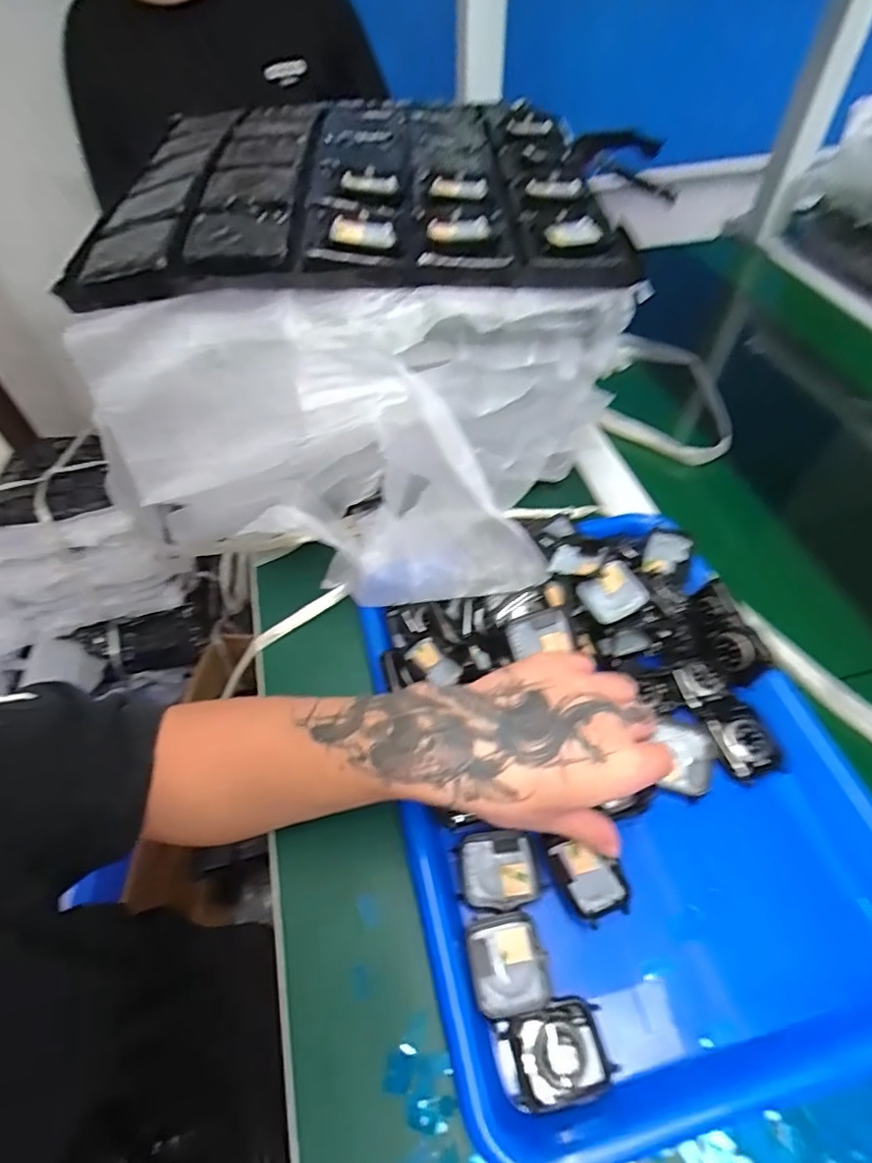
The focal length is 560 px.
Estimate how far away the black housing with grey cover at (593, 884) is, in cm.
30.4
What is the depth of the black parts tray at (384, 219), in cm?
40.5
